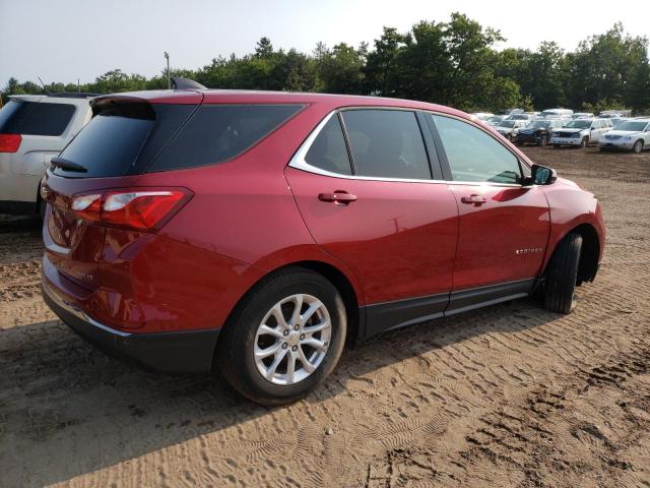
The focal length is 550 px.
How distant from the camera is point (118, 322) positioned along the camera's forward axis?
102 inches

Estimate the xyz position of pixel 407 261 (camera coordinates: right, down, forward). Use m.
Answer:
(0.52, 0.11, 3.49)

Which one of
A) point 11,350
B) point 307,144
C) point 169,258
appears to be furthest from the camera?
point 11,350

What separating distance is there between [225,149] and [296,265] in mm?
717

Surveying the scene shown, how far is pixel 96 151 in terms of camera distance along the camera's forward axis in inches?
115

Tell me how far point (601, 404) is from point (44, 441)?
3081mm

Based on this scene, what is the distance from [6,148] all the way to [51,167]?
3.89m

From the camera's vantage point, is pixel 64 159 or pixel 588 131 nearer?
pixel 64 159

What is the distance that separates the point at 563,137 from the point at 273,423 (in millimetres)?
30763

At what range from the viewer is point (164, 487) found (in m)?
2.46

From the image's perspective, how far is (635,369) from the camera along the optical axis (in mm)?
3742

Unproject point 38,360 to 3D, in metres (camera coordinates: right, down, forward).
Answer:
(-1.86, 0.75, 3.58)

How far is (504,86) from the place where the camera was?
185 ft

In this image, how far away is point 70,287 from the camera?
2854 millimetres

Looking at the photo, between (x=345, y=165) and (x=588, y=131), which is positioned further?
(x=588, y=131)

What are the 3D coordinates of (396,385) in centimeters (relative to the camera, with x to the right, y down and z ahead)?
(44, 88, 342)

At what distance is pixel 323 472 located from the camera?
2607 millimetres

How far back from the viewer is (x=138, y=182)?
2.58 metres

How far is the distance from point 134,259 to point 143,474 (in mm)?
987

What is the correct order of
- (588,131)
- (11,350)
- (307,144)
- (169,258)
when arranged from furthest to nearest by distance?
1. (588,131)
2. (11,350)
3. (307,144)
4. (169,258)

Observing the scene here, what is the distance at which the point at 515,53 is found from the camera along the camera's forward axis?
56531 mm

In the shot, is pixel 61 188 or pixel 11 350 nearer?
pixel 61 188

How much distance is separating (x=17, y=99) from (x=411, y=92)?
2157 inches
